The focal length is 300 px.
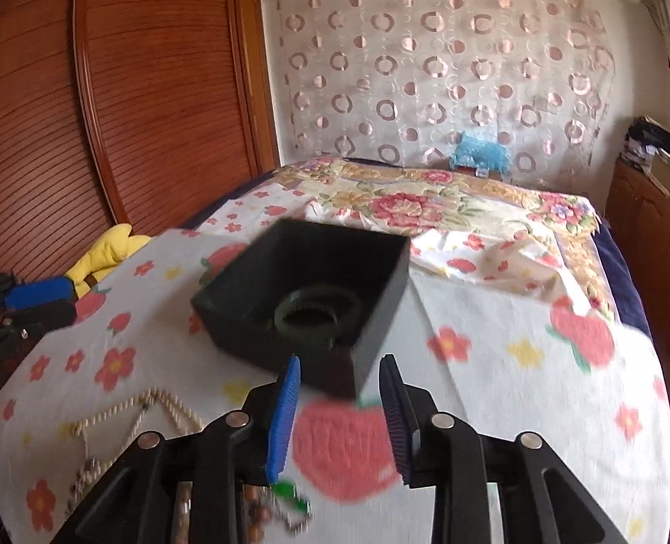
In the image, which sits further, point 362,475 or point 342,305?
point 342,305

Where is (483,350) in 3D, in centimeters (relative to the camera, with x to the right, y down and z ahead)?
(11.6, 6.0, 20.8)

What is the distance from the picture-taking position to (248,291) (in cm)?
25.6

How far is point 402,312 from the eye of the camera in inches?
9.82

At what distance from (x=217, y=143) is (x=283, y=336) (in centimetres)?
117.6

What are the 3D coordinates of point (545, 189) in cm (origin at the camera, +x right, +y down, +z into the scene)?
(137.4, -56.6, 155.1)

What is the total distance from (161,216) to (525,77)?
2.06 metres

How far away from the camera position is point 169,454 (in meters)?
0.06

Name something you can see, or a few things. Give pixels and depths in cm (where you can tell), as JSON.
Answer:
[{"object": "box", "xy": [380, 303], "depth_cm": 18.2}, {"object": "pearl necklace", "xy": [143, 406]}]

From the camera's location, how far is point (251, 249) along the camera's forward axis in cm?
25.4

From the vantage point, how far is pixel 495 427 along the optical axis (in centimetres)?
15.6

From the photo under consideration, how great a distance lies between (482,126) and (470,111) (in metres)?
0.13

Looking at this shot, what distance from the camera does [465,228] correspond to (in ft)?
2.97

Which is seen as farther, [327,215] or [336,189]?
[336,189]

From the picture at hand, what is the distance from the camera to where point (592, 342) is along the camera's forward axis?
0.621 feet

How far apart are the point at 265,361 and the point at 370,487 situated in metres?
0.11

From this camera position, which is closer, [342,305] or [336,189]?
[342,305]

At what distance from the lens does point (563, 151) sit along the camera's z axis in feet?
4.50
